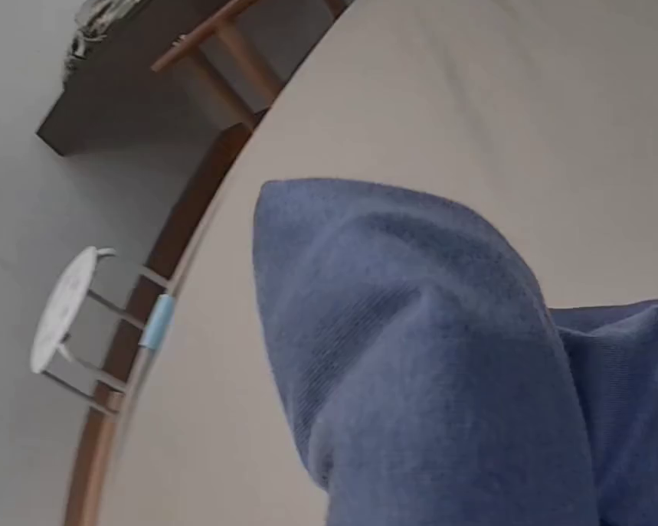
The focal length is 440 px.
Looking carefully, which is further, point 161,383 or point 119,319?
point 119,319

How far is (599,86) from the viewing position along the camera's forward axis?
232mm

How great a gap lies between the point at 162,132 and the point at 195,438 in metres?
1.705

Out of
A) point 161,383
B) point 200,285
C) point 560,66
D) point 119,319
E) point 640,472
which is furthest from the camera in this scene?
point 119,319

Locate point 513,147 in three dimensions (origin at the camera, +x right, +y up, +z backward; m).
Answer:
(0.106, 0.073, -0.241)

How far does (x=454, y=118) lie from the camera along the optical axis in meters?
0.292

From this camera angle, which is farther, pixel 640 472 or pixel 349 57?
pixel 349 57

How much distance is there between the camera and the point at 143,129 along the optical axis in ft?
5.431

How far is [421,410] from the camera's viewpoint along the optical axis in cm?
6.5

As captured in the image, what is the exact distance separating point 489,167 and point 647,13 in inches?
8.38

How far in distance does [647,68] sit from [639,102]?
0.137ft

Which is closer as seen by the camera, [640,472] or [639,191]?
[640,472]

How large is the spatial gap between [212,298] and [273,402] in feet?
0.434

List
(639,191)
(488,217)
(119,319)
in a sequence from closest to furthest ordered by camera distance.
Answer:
(639,191) → (488,217) → (119,319)

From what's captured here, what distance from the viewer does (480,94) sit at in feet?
0.963

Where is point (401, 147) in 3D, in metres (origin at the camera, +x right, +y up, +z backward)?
(0.048, 0.083, -0.306)

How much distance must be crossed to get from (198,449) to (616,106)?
13.27 inches

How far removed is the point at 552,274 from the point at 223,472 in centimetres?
21.3

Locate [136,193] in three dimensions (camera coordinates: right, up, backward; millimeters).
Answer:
(-757, 277, -1630)

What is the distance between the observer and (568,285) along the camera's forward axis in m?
0.170

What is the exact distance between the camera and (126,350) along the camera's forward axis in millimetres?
1501

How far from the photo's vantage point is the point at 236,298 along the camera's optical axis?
32.6 cm

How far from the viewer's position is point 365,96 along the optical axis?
393 millimetres
